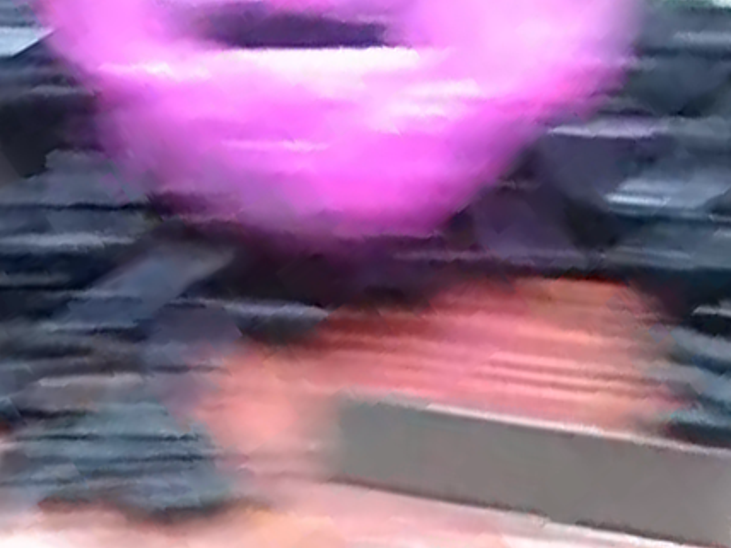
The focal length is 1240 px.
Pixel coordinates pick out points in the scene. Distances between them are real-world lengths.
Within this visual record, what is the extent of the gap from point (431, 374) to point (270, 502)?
0.095 m

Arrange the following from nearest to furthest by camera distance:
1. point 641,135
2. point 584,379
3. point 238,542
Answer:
point 238,542 → point 584,379 → point 641,135

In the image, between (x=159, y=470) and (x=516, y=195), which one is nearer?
(x=159, y=470)

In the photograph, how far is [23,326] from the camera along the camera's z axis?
55.4 cm

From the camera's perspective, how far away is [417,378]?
0.548 meters

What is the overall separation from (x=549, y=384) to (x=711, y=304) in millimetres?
83

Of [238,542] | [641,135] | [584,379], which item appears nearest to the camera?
[238,542]

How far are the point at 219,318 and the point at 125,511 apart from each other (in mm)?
103

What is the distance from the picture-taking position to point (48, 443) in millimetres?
516

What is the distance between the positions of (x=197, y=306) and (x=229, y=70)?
10.7 cm

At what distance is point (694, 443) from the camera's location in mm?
490

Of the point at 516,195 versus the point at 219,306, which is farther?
the point at 516,195

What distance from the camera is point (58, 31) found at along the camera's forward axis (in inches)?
27.06

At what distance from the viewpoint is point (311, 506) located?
19.58 inches

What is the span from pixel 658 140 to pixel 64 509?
1.098ft

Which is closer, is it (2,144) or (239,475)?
(239,475)

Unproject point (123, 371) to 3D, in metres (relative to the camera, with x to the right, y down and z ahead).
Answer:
(-0.103, 0.042, 0.543)

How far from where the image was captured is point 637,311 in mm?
562

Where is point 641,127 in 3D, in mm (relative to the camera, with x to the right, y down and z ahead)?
(141, -75, 628)

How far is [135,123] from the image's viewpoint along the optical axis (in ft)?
1.891

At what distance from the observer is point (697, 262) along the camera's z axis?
571 mm

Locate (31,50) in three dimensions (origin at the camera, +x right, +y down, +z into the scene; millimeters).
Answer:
(-177, -119, 680)

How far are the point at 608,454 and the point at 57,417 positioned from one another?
22.6 cm
